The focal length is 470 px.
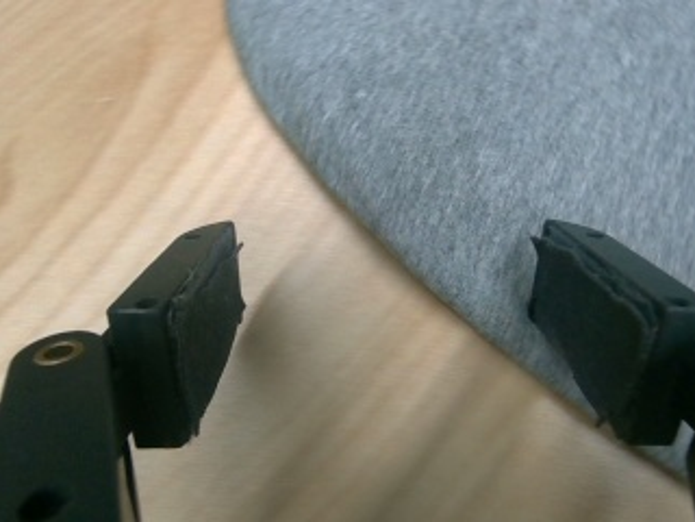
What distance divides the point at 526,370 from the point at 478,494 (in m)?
0.028

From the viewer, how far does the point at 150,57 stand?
137 mm

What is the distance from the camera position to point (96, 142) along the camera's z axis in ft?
0.420

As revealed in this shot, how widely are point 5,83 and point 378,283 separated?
0.402ft

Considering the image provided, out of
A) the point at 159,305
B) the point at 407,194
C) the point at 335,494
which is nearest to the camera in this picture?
the point at 159,305

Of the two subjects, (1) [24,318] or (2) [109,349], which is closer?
(2) [109,349]

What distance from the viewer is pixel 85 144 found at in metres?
0.128

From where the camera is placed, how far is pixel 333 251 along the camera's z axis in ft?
0.376

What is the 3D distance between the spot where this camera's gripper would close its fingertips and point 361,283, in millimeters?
9

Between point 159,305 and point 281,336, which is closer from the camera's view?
point 159,305

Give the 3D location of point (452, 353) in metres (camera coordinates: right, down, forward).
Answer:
(0.024, 0.021, 0.105)

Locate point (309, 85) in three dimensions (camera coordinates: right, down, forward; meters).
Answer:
(-0.010, -0.048, 0.130)

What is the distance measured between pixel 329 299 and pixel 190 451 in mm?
45

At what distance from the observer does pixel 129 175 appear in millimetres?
124

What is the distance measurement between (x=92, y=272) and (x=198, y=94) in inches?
2.20

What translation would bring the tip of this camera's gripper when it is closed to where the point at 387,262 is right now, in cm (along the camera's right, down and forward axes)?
(-0.2, -0.2, 0.2)

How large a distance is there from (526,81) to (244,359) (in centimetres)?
10.3

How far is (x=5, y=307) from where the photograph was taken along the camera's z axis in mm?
114

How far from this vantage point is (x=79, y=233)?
0.119m

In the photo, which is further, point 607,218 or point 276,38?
point 276,38

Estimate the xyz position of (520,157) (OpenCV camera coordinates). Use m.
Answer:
(0.044, -0.026, 0.120)

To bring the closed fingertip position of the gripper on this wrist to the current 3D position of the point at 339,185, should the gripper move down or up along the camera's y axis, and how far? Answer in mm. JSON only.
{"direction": "up", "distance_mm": 21}

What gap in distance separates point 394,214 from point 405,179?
10mm

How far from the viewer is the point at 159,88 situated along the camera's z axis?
0.436 feet

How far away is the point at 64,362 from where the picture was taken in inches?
2.49

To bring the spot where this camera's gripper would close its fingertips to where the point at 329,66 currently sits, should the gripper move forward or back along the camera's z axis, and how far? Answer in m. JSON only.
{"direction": "forward", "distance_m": 0.021}

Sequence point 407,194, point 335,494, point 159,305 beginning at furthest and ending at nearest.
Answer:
point 407,194
point 335,494
point 159,305
